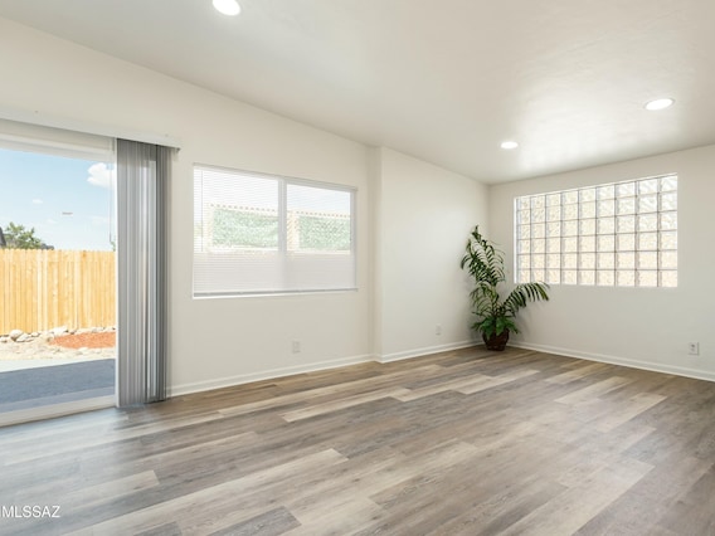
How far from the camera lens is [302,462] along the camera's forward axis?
234 cm

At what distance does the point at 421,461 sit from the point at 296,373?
2.18m

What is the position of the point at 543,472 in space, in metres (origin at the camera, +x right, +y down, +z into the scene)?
(1.03, 1.14, 2.23)

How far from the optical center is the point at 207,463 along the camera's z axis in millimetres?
2317

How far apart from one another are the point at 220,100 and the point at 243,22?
1283 millimetres

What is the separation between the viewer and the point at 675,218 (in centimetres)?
440

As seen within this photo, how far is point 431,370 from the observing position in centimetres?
444

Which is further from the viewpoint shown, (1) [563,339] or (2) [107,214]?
(1) [563,339]

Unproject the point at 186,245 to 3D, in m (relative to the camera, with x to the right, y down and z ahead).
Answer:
(-1.56, -0.20, 3.64)

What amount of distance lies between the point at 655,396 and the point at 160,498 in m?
3.94

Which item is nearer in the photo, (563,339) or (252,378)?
(252,378)

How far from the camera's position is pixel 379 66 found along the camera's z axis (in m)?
3.05

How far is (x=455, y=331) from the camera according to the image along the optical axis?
5669 mm

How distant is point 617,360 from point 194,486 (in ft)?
15.7

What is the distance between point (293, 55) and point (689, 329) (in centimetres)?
473

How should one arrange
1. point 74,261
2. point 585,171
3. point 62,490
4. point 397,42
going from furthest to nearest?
point 585,171, point 74,261, point 397,42, point 62,490

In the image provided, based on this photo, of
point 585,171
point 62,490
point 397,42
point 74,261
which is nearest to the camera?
point 62,490

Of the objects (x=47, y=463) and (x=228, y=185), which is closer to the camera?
(x=47, y=463)

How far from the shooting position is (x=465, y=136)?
4.32m

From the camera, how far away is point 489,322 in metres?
5.52

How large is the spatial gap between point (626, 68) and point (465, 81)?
108 centimetres

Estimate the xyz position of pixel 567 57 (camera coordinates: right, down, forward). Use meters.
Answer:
(1.40, -1.41, 2.67)

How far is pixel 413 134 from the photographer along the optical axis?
172 inches
